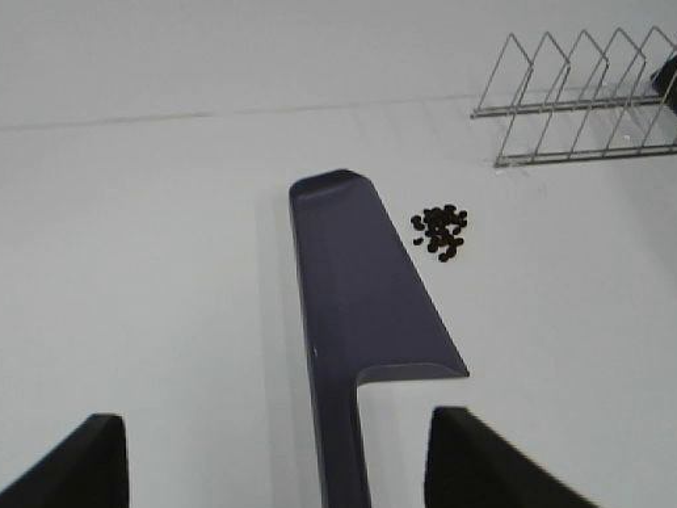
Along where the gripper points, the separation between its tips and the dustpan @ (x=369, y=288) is 367mm.
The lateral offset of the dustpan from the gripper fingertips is 80mm to the right.
